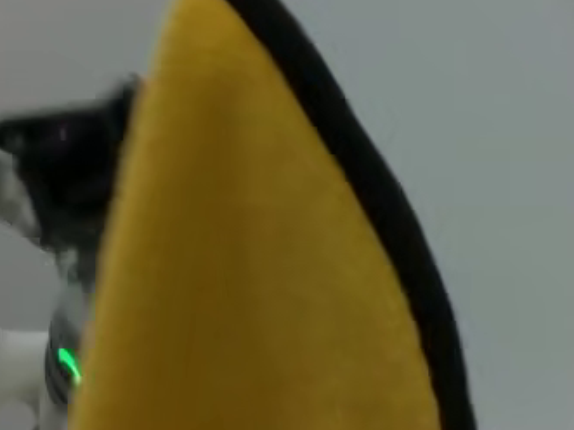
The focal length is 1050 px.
how far is the spot at (446, 200) from the spot at (493, 325) in real life
Give it in cm. Round it.
=> 10 cm.
how far is the spot at (571, 352) from the spot at (484, 78) in real life
Give it in cm. Round it.
=> 21 cm.
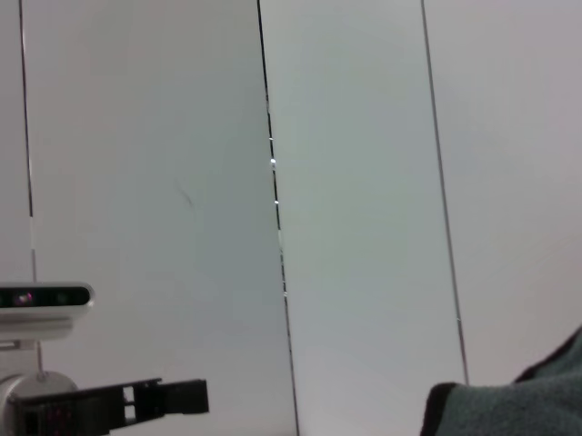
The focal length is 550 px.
how far is the spot at (246, 378) from the spot at (442, 229) in real life
Give it in cm. Round it.
=> 44 cm.
how far is the spot at (50, 123) from the spot at (495, 29) in real life
Give it in cm. Round it.
=> 61 cm.
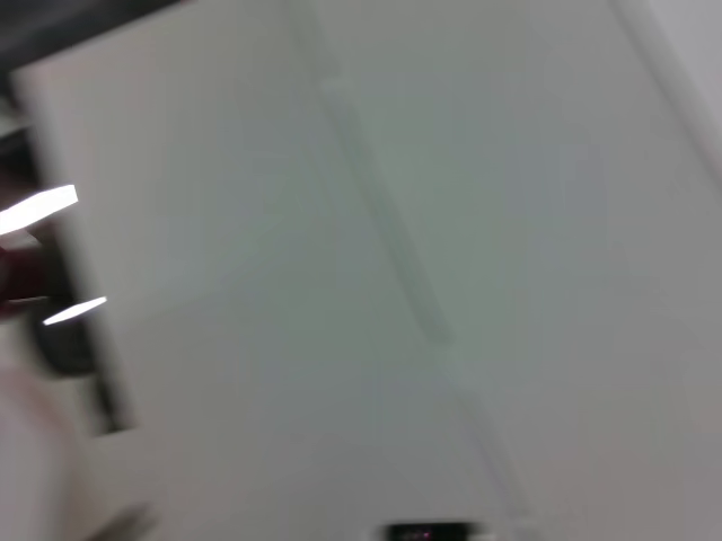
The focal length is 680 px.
how far is the spot at (679, 470) from the spot at (508, 171) in real life
Give it in cm. Round it.
=> 40 cm.
how far is the spot at (245, 366) from the spot at (385, 482) in real life
Give it in cm. Round it.
=> 22 cm.
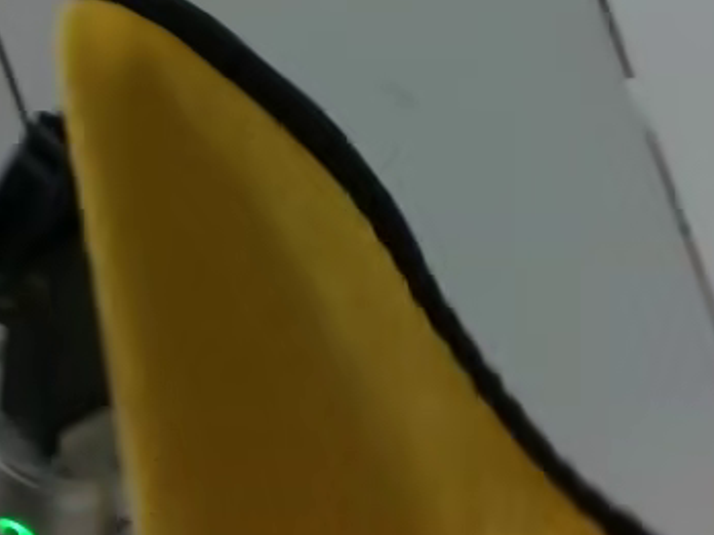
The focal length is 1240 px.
how far is the spot at (479, 285) from the spot at (559, 33) in real life
Give it in cm. Round it.
=> 18 cm.
how far is the spot at (538, 384) from the spot at (550, 70) in real life
Give it in cm. Round it.
=> 21 cm.
